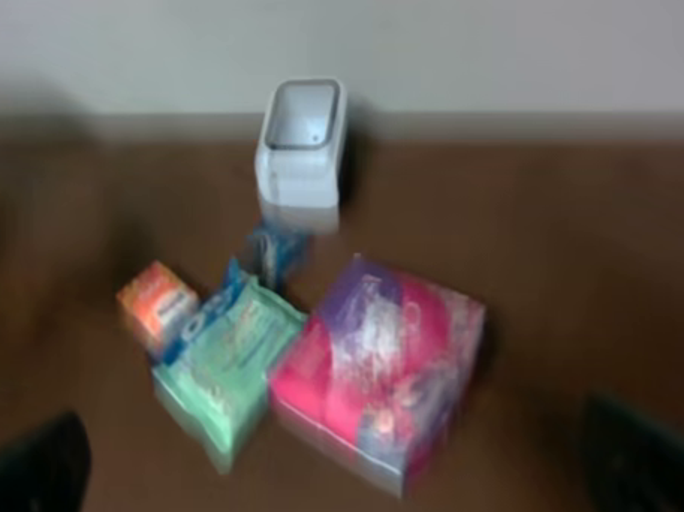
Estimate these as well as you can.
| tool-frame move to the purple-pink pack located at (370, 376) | Right: 3.3 cm, then down: 13.9 cm, then forward: 20.1 cm |
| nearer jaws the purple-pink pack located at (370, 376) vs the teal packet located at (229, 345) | The purple-pink pack |
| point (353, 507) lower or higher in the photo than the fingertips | Lower |
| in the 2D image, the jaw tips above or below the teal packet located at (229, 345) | Below |
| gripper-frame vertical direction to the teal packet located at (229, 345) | Down |
